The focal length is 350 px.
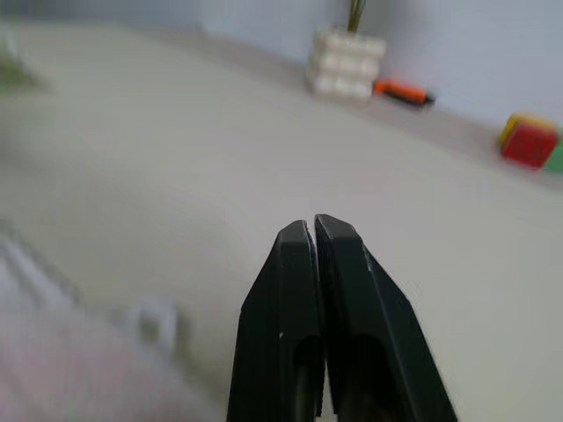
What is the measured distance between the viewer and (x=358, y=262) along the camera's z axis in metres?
0.070

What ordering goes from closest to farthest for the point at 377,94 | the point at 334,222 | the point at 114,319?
1. the point at 334,222
2. the point at 114,319
3. the point at 377,94

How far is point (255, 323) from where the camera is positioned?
2.50 inches

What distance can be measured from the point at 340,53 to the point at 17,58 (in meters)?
0.358

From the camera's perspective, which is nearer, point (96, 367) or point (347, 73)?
point (96, 367)

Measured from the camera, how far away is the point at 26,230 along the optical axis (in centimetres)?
16.2

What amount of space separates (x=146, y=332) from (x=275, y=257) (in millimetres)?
76

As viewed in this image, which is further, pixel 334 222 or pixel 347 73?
pixel 347 73

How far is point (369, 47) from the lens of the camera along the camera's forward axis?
460mm

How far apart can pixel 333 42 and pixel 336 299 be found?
0.460 m

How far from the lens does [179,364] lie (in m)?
0.118

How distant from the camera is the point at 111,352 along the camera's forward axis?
11.6cm

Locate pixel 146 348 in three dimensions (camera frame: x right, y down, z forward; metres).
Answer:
(-0.045, 0.048, 0.121)

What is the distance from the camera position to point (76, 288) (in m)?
0.138

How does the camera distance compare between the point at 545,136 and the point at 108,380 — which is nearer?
the point at 108,380

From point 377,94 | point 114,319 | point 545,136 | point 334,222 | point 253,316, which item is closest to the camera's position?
point 253,316

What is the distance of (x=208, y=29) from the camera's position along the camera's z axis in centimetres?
77.8

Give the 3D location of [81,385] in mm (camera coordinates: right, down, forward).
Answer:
(-60, 53, 105)

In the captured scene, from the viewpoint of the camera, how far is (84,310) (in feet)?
0.425

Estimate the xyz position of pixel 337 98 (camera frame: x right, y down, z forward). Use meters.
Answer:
(0.085, -0.161, 0.492)

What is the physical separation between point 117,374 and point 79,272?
5.6cm

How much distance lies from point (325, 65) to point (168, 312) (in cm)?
42.4

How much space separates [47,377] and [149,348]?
0.098 feet
